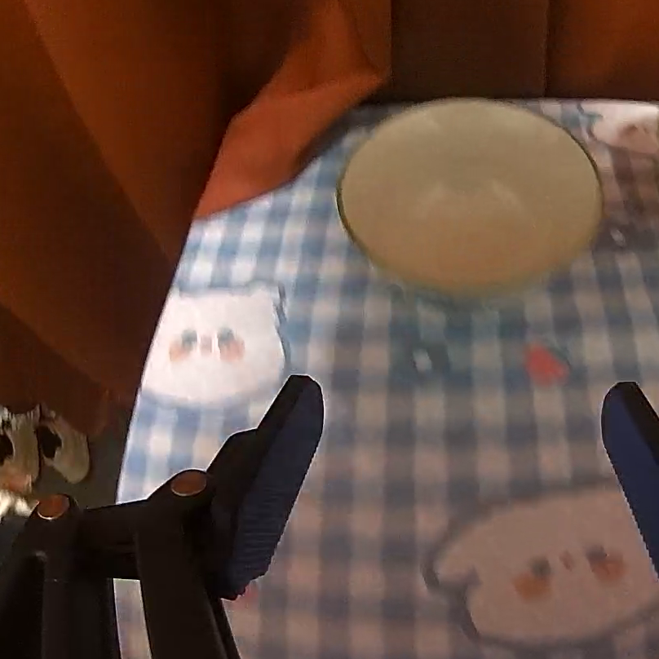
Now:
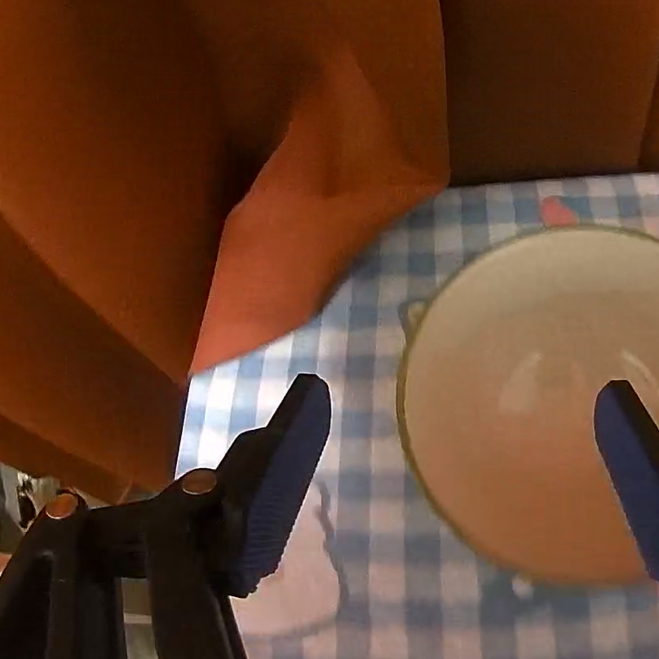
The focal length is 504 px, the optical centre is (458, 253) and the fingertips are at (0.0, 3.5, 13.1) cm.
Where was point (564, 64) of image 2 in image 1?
[477, 5]
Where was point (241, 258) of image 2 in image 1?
[239, 141]
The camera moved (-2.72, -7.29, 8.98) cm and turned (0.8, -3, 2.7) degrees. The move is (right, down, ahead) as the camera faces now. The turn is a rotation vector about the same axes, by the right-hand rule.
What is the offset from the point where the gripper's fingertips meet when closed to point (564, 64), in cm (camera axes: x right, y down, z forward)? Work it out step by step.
Match in image 1: (477, 5)
Lens distortion: too large to triangulate
Estimated depth ≈ 21.5 cm
Right of the camera ≈ 4.9 cm
Down from the camera ≈ -8.7 cm
From the fingertips = (right, down, depth) - fingertips = (4.9, -8.7, 21.5) - (0.0, 3.5, 13.1) = (4.9, -12.2, 8.4) cm
Between the fingers? no
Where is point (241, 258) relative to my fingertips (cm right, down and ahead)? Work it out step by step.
Match in image 1: (239, 141)
Lens distortion: too large to triangulate
Estimated depth ≈ 25.3 cm
Right of the camera ≈ -11.6 cm
Down from the camera ≈ 0.3 cm
From the fingertips = (right, down, depth) - fingertips = (-11.6, 0.3, 25.3) - (0.0, 3.5, 13.1) = (-11.6, -3.2, 12.2) cm
Between the fingers? no
